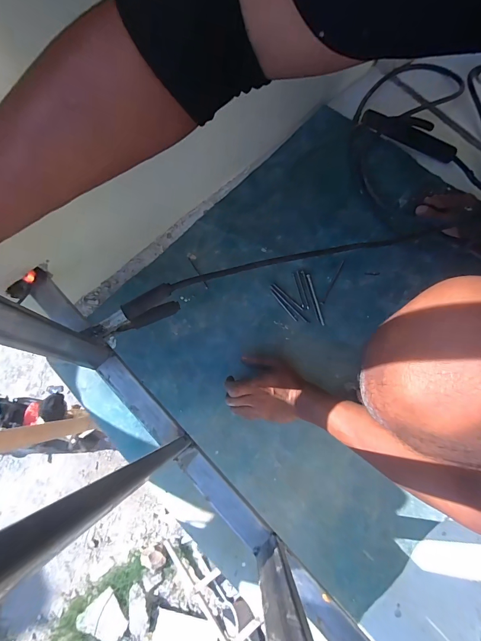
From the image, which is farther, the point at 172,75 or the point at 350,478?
the point at 350,478

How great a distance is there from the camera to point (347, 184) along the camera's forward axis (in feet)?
2.215

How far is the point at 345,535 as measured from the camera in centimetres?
51.6

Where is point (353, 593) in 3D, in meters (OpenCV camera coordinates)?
(0.167, 0.405, 0.491)

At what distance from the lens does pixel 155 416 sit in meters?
0.432

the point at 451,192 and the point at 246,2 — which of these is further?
the point at 451,192

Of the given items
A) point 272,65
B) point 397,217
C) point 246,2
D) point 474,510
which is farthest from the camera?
point 397,217

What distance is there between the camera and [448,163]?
67.9 centimetres

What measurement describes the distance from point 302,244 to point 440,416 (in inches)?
19.13

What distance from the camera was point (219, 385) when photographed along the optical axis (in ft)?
1.862

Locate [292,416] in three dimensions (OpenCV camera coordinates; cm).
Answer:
(8.5, 15.7, 54.1)

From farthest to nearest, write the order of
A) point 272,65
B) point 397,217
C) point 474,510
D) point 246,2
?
1. point 397,217
2. point 474,510
3. point 272,65
4. point 246,2

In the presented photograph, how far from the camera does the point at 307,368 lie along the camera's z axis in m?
0.578

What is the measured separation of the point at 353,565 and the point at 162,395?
39.3 cm

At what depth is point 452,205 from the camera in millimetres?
625

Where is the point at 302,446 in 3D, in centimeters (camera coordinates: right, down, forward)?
(10.2, 20.9, 54.6)

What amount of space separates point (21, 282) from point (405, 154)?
74.5 centimetres

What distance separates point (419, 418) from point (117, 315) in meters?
0.375

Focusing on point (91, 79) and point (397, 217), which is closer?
point (91, 79)

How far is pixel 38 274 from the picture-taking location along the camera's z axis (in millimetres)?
472

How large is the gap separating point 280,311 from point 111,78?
1.465 ft

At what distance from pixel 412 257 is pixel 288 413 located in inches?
14.95

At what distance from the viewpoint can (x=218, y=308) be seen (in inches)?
23.55
